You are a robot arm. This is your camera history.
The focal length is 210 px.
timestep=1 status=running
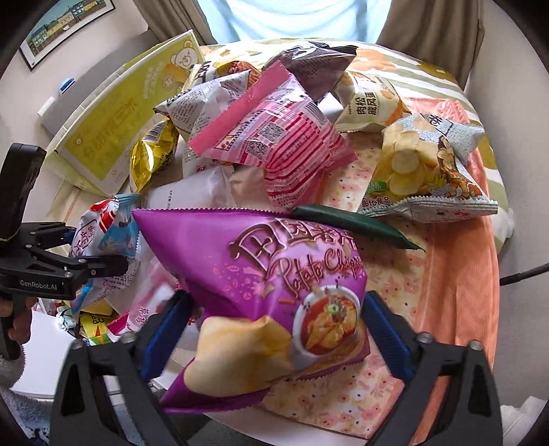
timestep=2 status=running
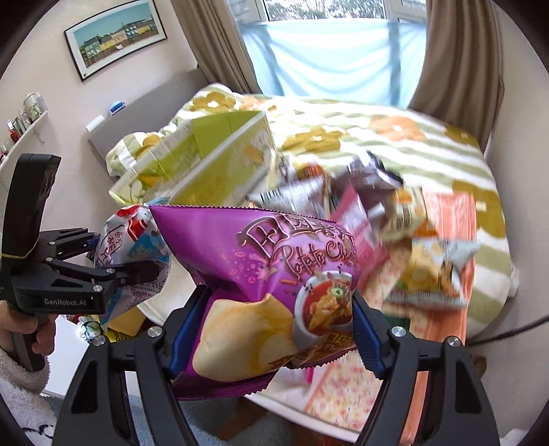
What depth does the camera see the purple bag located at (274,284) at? around 3.0 inches
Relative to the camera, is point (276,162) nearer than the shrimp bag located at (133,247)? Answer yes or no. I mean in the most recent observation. no
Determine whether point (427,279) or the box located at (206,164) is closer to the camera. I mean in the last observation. point (427,279)
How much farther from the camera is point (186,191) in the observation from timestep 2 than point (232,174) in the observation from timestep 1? 3.1 inches
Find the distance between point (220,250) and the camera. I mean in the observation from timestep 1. around 3.1 inches
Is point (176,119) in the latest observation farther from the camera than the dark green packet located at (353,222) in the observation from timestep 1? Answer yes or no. yes
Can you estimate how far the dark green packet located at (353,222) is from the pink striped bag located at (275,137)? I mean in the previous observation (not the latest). around 3.0 inches
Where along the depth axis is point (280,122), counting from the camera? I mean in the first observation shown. around 5.1 inches
